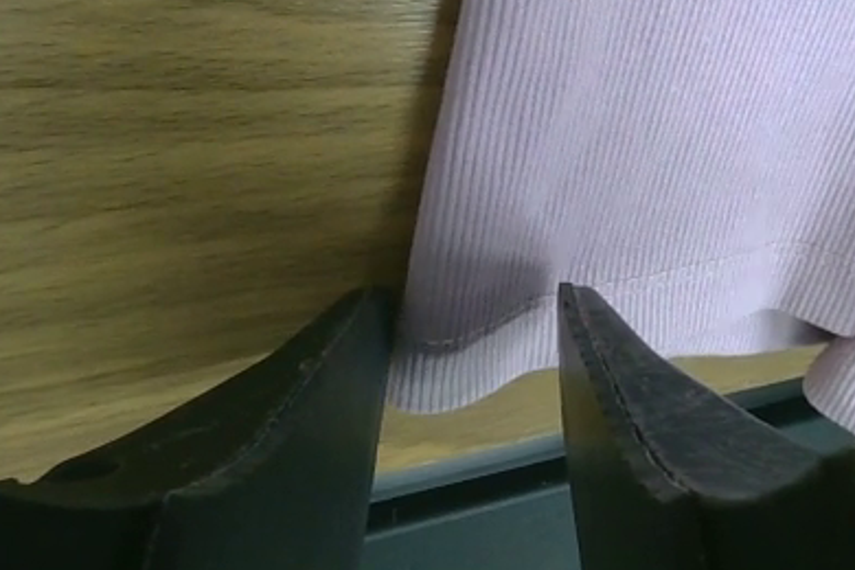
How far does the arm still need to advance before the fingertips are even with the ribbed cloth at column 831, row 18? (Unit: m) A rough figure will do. roughly 0.03 meters
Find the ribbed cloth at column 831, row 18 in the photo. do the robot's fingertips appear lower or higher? lower
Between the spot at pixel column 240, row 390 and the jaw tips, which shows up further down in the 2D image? the spot at pixel column 240, row 390
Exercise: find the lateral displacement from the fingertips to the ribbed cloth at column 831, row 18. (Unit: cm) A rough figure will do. right 6 centimeters
